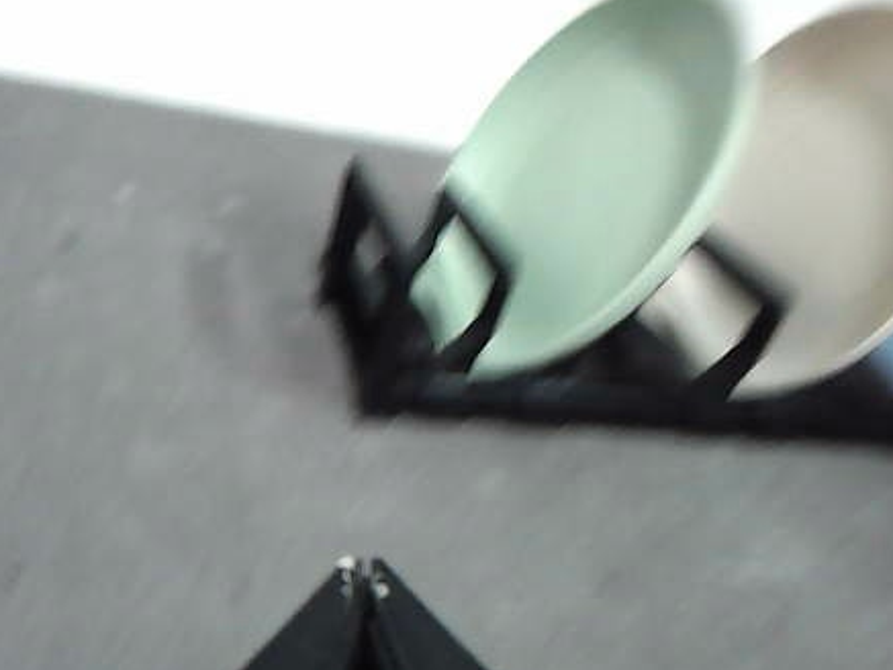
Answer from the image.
Tell me if the green plate located at (595,168) is further right than the fingers.
A. No B. Yes
B. Yes
Along the gripper's pointing direction, would the green plate located at (595,168) lie beyond a 0.9 metres advance?
A. No B. Yes
A. No
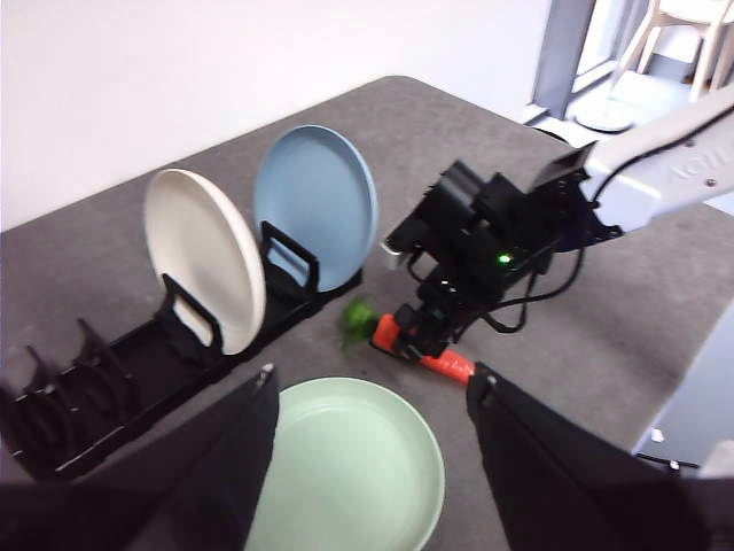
Tell me if the green plate located at (344,470) is further right than the fingers.
A. Yes B. No
B. No
Along the gripper's pointing direction, would the green plate located at (344,470) lie beyond a 0.2 metres advance?
A. No B. Yes
B. Yes
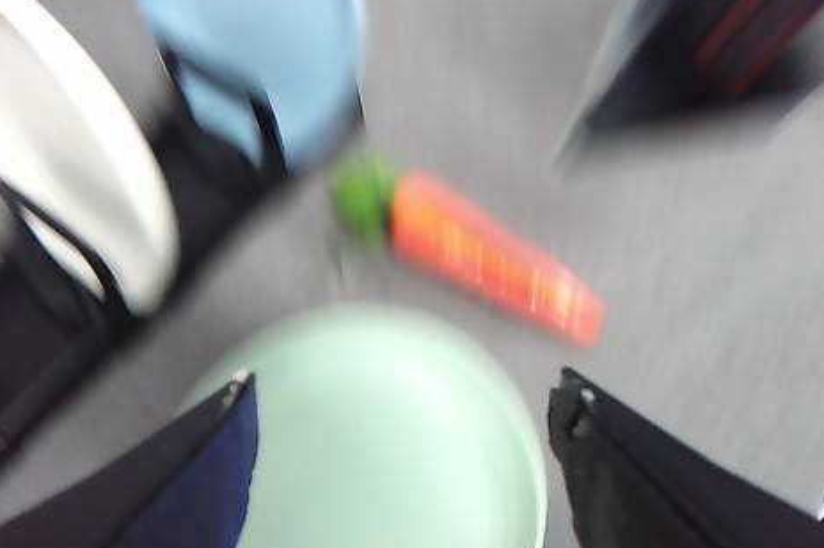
Tell me if the plate located at (384,492) is further right than the fingers.
A. No B. Yes
A. No
Along the gripper's pointing direction, would the plate located at (384,492) lie beyond a 0.2 metres advance?
A. No B. Yes
B. Yes
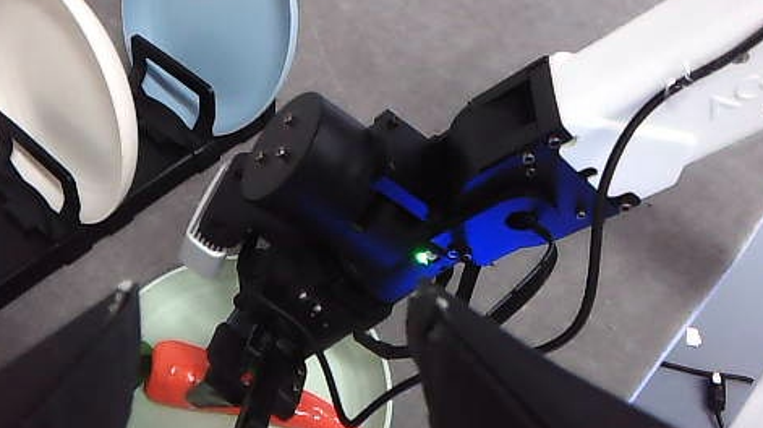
Tell me if the carrot located at (172,370) is further right than the fingers.
A. Yes B. No
B. No
Along the gripper's pointing direction, would the carrot located at (172,370) lie beyond a 0.1 metres advance?
A. No B. Yes
B. Yes
